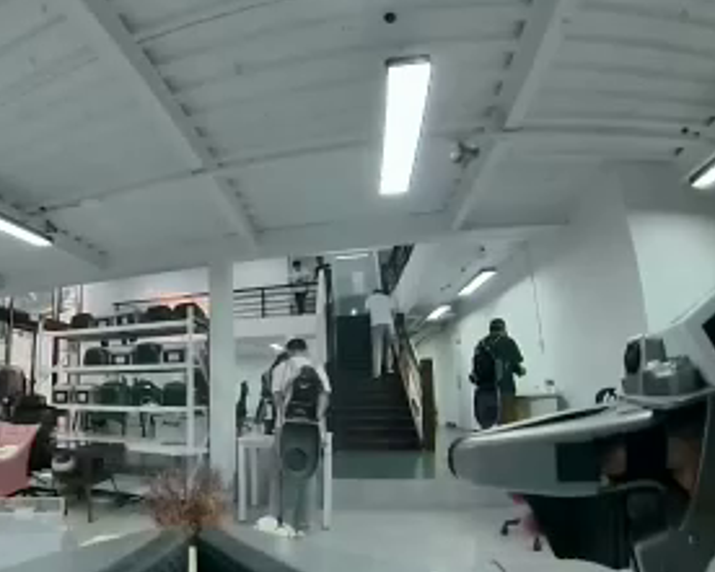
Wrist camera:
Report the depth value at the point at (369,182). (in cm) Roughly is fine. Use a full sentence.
Measured from the camera, the point at (369,182) is 347 centimeters away.
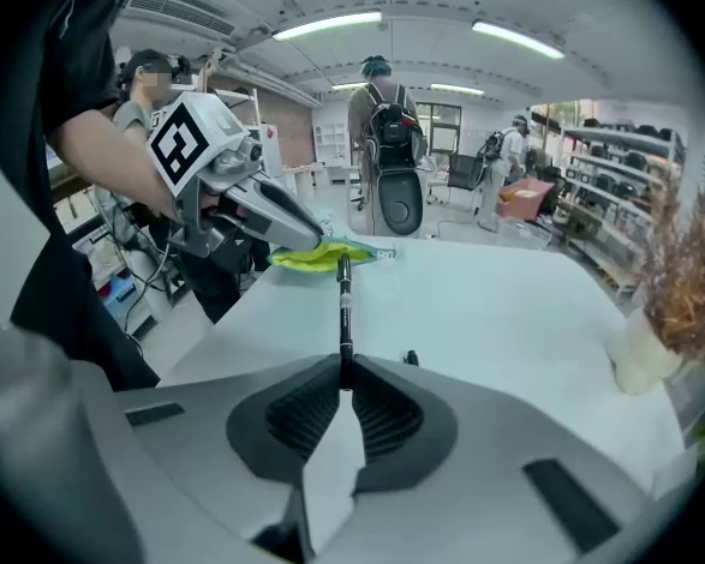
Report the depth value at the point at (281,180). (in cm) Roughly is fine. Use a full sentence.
Measured from the camera, the point at (281,180) is 278 centimeters away.
